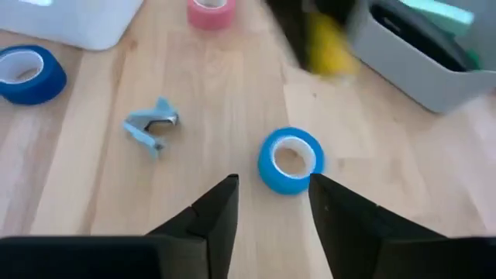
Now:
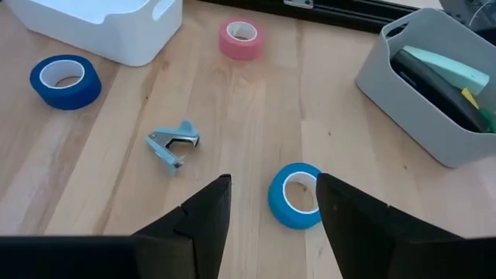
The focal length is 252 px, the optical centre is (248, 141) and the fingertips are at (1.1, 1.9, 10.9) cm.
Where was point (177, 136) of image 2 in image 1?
[155, 117]
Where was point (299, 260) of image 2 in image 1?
[295, 225]
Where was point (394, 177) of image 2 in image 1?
[385, 131]
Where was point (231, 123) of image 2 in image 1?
[210, 96]
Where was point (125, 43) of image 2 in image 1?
[85, 25]
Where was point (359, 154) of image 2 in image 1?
[348, 112]
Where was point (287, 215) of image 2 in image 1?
[279, 183]
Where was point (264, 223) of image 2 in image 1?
[256, 193]
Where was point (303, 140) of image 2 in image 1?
[287, 105]
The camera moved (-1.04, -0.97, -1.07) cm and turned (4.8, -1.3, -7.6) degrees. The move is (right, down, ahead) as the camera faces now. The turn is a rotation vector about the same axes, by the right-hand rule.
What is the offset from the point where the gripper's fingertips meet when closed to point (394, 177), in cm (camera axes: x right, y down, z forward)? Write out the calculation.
In image 1: (385, 131)
Lens distortion: small
Corrected for the turn = (385, 131) rotated by (-4.8, 1.3, 7.6) degrees = (392, 171)
Parallax in y = 171 - 177 = -6 px, too small to triangulate
Depth by eye ~ 29.7 cm
Right of the camera ~ 17.4 cm
Down from the camera ~ 4.2 cm
From the fingertips = (right, down, depth) - fingertips = (17.4, 4.2, 29.7) - (1.1, 1.9, 10.9) = (16.3, 2.3, 18.8) cm
If I closed now, would that point be between the fingertips? no
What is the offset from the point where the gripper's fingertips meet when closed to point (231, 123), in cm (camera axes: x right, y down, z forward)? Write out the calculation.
In image 1: (210, 96)
Lens distortion: small
Corrected for the turn = (210, 96) rotated by (-4.8, 1.3, 7.6) degrees = (221, 113)
Parallax in x = 221 - 231 = -10 px
Pixels from centre = 221 - 248 = -27 px
Depth = (focal length * move right - pixels from centre * move ahead) / parallax = (252 * (-1.04) - (-27) * (-1.07)) / (-10) = (-262.08 - 28.89) / (-10) = -290.97 / (-10) = 29.1 cm
Right of the camera = (x - centre x) * depth / focal length = (231 - 248) * 29.1 / 252 = -2.0 cm
Down from the camera = (y - centre y) * depth / focal length = (123 - 141) * 29.1 / 252 = -2.1 cm
From the fingertips = (right, down, depth) - fingertips = (-2.0, -2.1, 29.1) - (1.1, 1.9, 10.9) = (-3.1, -4.0, 18.2) cm
If I closed now, would that point be between the fingertips? no
